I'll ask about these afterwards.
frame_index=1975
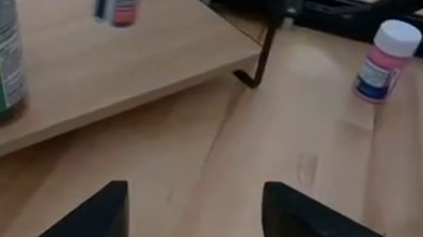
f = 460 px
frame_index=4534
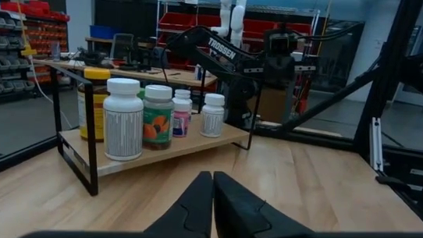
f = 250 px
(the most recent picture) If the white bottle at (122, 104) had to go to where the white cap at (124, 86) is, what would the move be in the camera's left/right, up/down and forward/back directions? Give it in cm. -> right: 0.3, then up: 2.7, then back: 0.4
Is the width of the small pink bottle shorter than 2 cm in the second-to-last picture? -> nope
